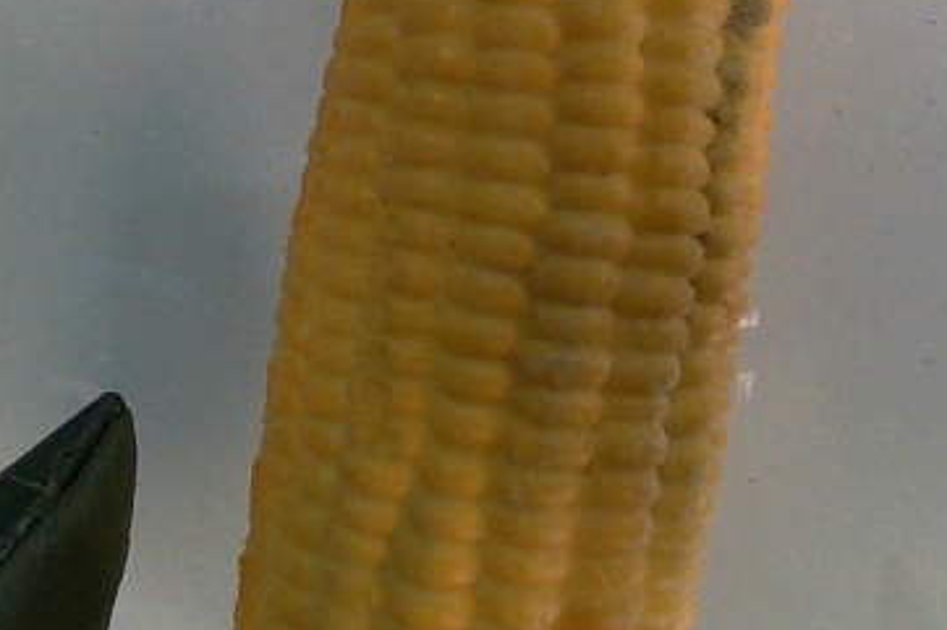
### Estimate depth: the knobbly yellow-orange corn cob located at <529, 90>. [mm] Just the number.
89

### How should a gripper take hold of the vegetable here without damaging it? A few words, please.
Gently, across its narrower width

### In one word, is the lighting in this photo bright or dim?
Dim

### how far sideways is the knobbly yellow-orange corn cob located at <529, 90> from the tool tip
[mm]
left by 3

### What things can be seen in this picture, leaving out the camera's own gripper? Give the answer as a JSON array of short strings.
["corn cob", "grey surface"]

